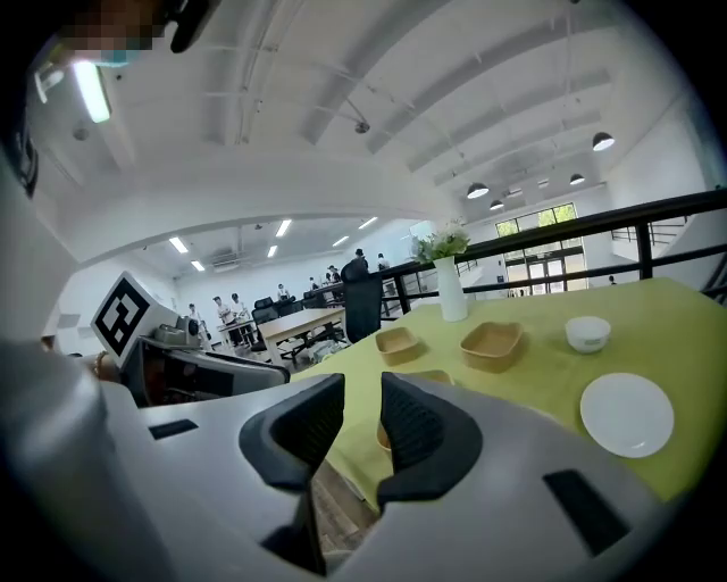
[request] Along the camera's viewing axis, how much farther is the spot at pixel <323, 309> than the spot at pixel <369, 410>?
[reply] approximately 5.6 ft
[request] closer to camera: the spot at pixel <401, 271> or the spot at pixel <240, 298>?
[reply] the spot at pixel <401, 271>
[request] Say which is more distant from the camera: the spot at pixel <276, 327> or the spot at pixel <479, 168>.
[reply] the spot at pixel <479, 168>
[request] If you stretched a string from the spot at pixel <479, 168> straight to the spot at pixel <401, 271>, how long would it be?
[reply] approximately 16.2 ft
[request] Does the spot at pixel <408, 413> lie beyond 0.46 ft of the camera? (Y/N)
[reply] N
